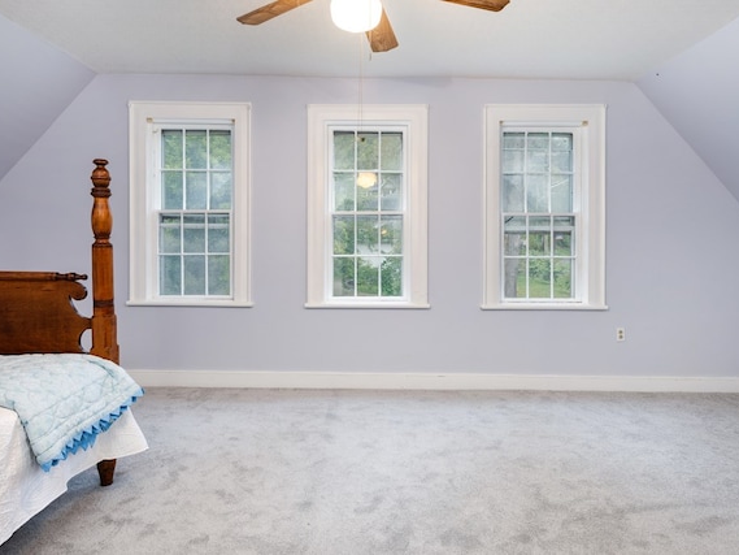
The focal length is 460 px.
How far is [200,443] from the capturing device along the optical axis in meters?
2.51

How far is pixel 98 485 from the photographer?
2041 mm

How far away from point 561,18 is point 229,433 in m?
3.12

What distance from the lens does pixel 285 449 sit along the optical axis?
8.06 feet

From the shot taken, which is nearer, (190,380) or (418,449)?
(418,449)

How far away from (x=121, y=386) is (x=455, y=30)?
2.72m

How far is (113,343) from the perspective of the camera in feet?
6.89

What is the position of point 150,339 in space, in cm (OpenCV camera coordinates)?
(-173, 49, 359)

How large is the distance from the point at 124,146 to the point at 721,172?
4547 millimetres

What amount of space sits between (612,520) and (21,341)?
101 inches

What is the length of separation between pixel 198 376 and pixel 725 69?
4161 mm

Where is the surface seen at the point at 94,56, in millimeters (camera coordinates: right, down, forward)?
(-1962, -1572, 3235)

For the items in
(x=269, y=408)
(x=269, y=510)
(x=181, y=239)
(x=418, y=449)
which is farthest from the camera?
(x=181, y=239)

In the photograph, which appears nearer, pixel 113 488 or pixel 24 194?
pixel 113 488

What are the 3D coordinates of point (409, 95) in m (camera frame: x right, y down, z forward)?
(0.31, -1.42, 3.59)

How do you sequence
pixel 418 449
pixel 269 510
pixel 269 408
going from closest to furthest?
pixel 269 510 → pixel 418 449 → pixel 269 408

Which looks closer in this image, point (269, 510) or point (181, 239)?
point (269, 510)

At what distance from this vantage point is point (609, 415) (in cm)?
305

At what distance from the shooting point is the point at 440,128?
359 cm

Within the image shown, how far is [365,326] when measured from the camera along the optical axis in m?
3.62

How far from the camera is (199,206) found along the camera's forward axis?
12.0 feet

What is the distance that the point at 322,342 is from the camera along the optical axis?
3625mm

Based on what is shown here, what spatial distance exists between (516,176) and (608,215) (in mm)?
762
